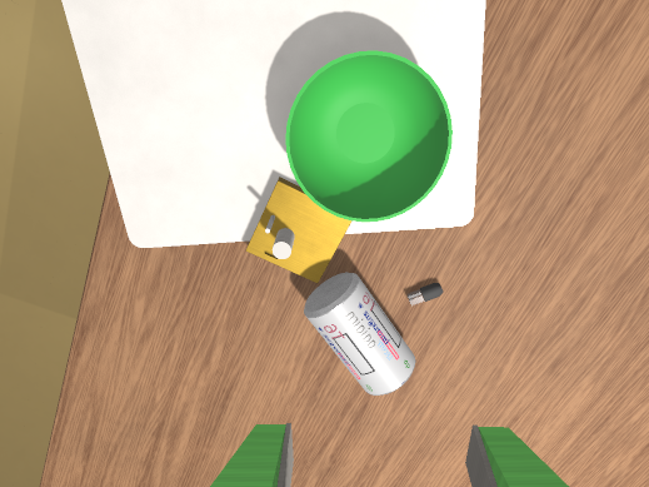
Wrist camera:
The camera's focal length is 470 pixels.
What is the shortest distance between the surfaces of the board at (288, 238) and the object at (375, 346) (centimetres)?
Approx. 0.6 cm.
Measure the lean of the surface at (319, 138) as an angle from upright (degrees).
Approx. 53°.
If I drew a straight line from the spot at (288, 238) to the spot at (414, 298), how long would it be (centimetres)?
Approx. 15.2 cm.
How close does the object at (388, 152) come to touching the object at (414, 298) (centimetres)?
Approx. 10.8 cm.
